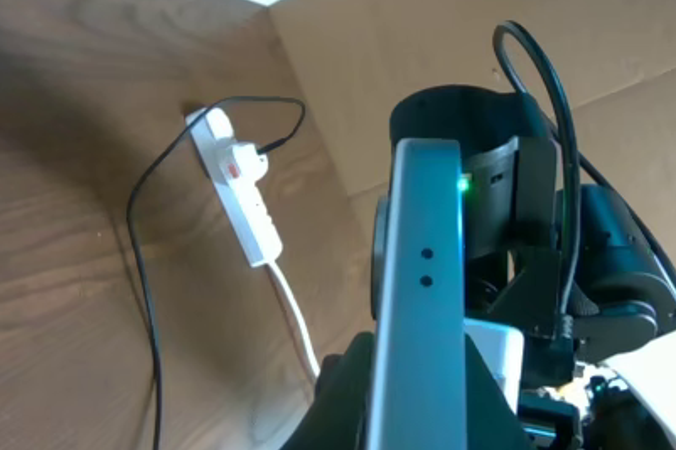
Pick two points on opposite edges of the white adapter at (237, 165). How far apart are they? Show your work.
Actual size ≈ 20.5 cm
Edge pixels: (211, 110), (279, 255)
Apparent size = √((279 − 211)² + (255 − 110)²) = 160 px
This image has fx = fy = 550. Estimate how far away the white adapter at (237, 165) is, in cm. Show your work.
Depth = focal length × actual size / apparent size = 550 × 20.5 / 160 = 70.5 cm
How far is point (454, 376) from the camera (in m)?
0.073
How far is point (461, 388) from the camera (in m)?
0.070
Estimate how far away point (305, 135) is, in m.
1.047
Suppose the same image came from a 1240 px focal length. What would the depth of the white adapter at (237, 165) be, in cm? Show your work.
Depth = focal length × actual size / apparent size = 1240 × 20.5 / 160 = 158.9 cm
